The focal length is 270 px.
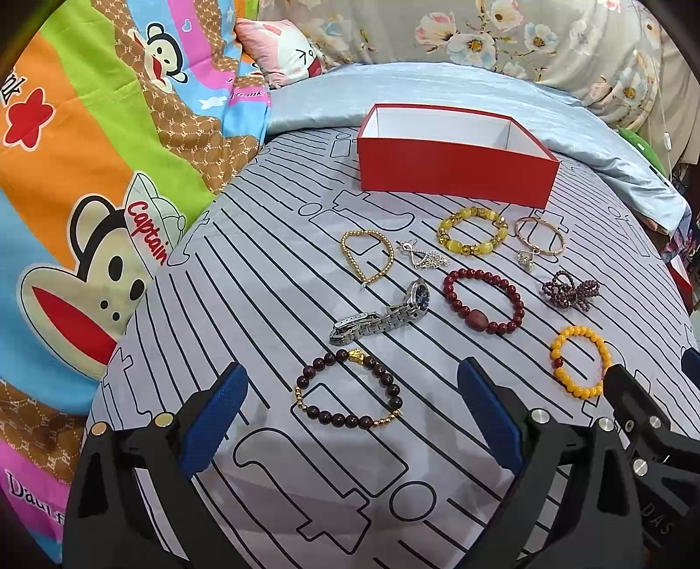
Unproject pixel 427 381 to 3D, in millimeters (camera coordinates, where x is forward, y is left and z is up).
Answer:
(155, -48, -61)

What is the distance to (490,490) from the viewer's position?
10.2 centimetres

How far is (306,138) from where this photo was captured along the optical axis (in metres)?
0.432

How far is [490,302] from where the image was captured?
188mm

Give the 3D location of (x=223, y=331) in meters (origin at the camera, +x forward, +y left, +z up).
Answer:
(0.193, 0.099, -0.037)

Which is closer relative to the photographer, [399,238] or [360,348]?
[360,348]

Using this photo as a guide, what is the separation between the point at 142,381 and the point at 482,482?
254mm

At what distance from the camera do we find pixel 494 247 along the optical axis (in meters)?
0.221

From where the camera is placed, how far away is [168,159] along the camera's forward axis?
0.283 m

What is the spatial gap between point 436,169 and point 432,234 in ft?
0.250

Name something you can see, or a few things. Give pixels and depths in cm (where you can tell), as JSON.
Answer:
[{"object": "empty red box", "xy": [456, 171], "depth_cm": 24.9}, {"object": "dark bead bracelet", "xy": [347, 387]}, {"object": "cartoon monkey blanket", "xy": [86, 175]}, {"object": "thin gold chain", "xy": [366, 253]}, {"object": "silver pendant", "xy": [424, 258], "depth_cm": 21.8}, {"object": "orange bead bracelet", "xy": [577, 360]}]

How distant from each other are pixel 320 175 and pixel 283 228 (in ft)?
0.371

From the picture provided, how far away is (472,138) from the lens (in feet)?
1.186

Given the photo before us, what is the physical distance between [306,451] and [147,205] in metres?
0.292

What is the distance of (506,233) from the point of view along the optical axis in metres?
0.226

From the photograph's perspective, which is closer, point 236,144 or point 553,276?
point 553,276

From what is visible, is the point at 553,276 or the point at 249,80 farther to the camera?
the point at 249,80

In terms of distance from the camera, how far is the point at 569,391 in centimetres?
12.9
